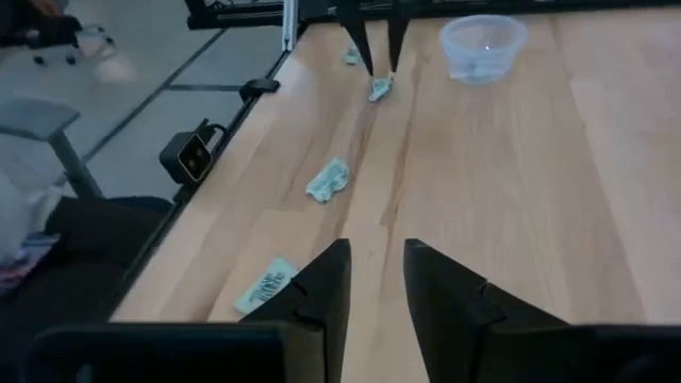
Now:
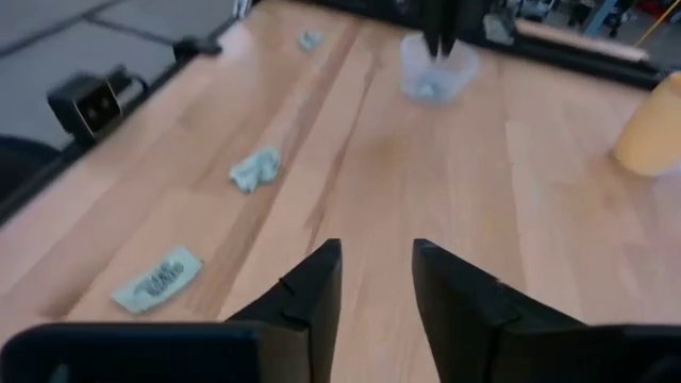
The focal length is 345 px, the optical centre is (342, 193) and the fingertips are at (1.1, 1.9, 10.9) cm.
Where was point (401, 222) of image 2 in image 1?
[474, 206]
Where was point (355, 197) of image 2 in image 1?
[424, 189]
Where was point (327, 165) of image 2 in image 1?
[392, 165]
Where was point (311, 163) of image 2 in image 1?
[376, 166]
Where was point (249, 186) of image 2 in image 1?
[325, 197]
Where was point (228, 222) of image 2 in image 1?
[313, 231]
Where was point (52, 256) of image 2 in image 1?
[185, 280]
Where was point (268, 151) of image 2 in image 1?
[336, 163]
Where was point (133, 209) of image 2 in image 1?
[236, 233]
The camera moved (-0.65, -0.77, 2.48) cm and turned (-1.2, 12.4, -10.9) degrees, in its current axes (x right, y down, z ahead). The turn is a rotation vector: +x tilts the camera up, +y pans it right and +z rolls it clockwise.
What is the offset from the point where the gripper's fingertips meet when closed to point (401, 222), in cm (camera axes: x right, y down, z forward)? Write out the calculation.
Match in image 1: (474, 206)
Lens distortion: small
Corrected for the turn = (474, 206) rotated by (1.2, -12.4, 10.9) degrees = (390, 215)
Disparity in x = 390 - 401 = -11 px
Pixels from centre = 390 - 342 = 48 px
Depth = (focal length × move right - pixels from centre × move ahead) / disparity = (345 × (-0.65) - 48 × 2.48) / (-11) = (-224.25 - 119.04) / (-11) = -343.29 / (-11) = 31.2 cm
Right of the camera = (x - centre x) × depth / focal length = (401 - 342) × 31.2 / 345 = 5.3 cm
Down from the camera = (y - centre y) × depth / focal length = (222 - 193) × 31.2 / 345 = 2.6 cm
From the fingertips = (right, down, depth) - fingertips = (5.3, 2.6, 31.2) - (1.1, 1.9, 10.9) = (4.2, 0.7, 20.3) cm
Between the fingers? no
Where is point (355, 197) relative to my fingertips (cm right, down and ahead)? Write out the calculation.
Match in image 1: (424, 189)
Lens distortion: small
Corrected for the turn = (424, 189) rotated by (1.2, -12.4, 10.9) degrees = (348, 190)
Disparity in x = 348 - 355 = -7 px, too small to triangulate
Depth by eye ≈ 33.2 cm
Right of the camera = (x - centre x) × depth / focal length = (355 - 342) × 33.2 / 345 = 1.3 cm
Down from the camera = (y - centre y) × depth / focal length = (197 - 193) × 33.2 / 345 = 0.4 cm
From the fingertips = (right, down, depth) - fingertips = (1.3, 0.4, 33.2) - (1.1, 1.9, 10.9) = (0.2, -1.5, 22.3) cm
Between the fingers? no
